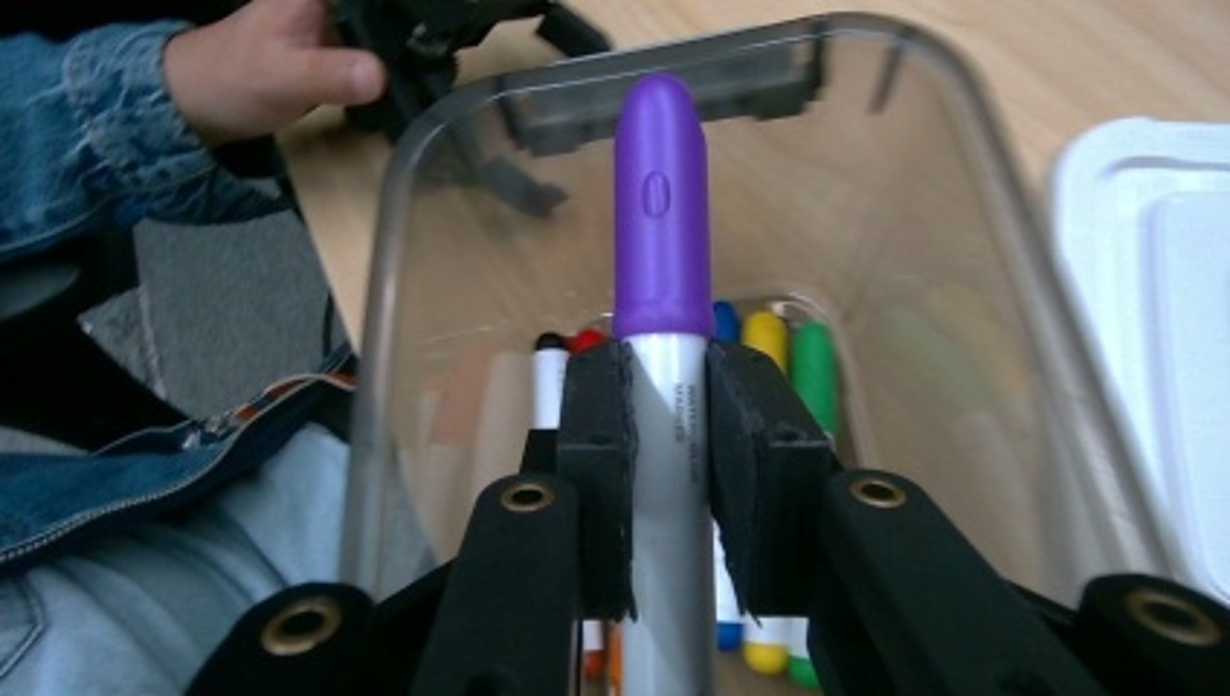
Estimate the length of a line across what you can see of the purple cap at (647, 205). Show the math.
Real size ≈ 1.6 cm
Edge pixels: (616, 205), (706, 205)
Size in the image = 706 - 616 = 90 px
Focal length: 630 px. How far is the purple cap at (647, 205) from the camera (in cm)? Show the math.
Distance = focal length × real size / size in the image = 630 × 1.6 / 90 = 11.2 cm
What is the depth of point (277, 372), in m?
1.030
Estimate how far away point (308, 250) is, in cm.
111.4
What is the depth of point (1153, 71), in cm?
29.4
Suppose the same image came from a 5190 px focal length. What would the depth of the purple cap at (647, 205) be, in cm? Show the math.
Distance = focal length × real size / size in the image = 5190 × 1.6 / 90 = 92.3 cm
